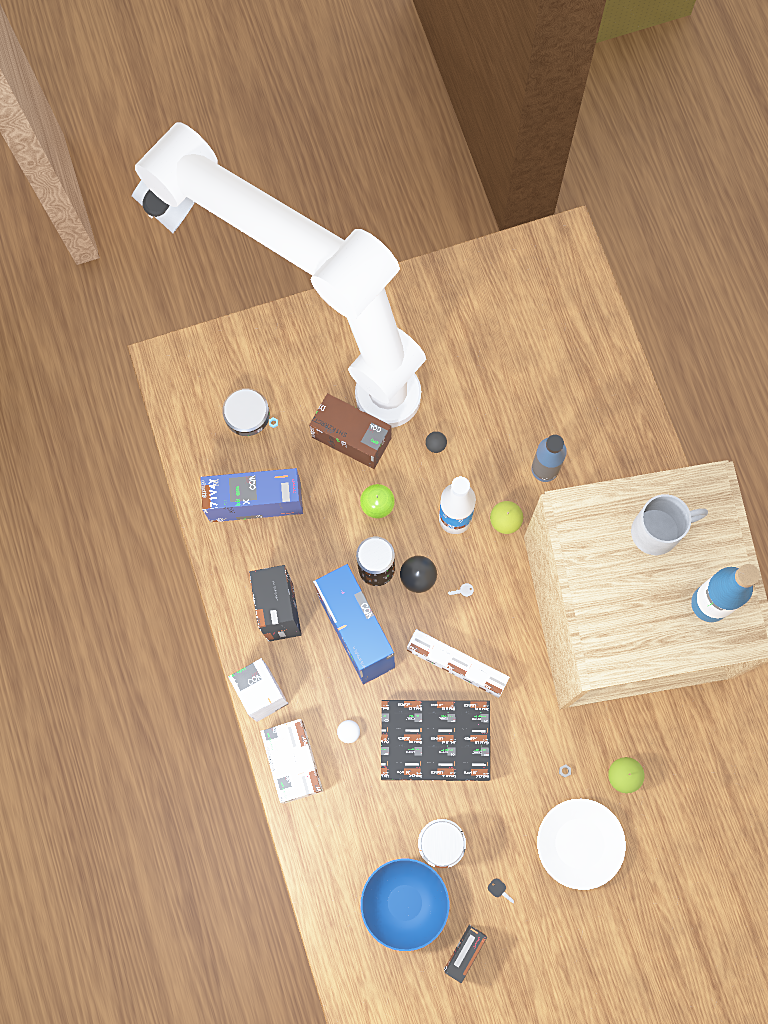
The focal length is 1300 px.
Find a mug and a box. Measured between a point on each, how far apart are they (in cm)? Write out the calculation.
Mug: pixel (663, 524), depth ≈ 204.9 cm
Box: pixel (251, 495), depth ≈ 229.0 cm
Gap in the image plane ≈ 67.5 cm
Depth gap = 229.0 − 204.9 = 24.1 cm
Distance = √(gap in the image plane² + depth gap²) = √(67.5² + 24.1²) = 71.7 cm
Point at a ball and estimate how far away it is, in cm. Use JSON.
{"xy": [436, 442], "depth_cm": 237.0}
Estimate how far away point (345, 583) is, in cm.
214.0
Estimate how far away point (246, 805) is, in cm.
307.5
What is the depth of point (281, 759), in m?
2.202
